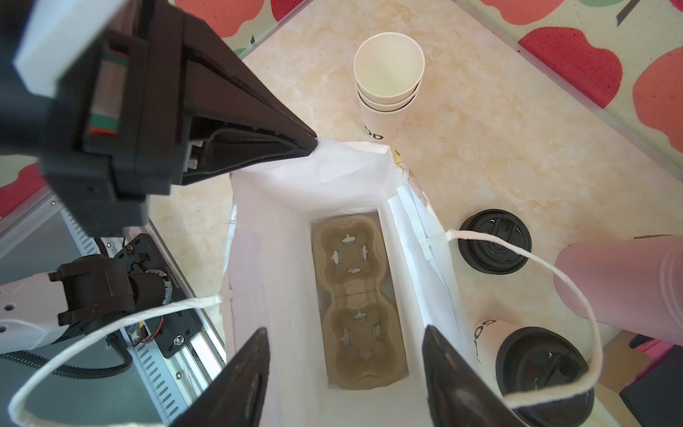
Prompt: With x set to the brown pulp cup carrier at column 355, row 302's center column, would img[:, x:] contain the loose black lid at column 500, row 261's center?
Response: yes

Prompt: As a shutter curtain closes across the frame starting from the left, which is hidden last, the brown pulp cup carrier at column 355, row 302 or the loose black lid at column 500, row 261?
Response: the loose black lid

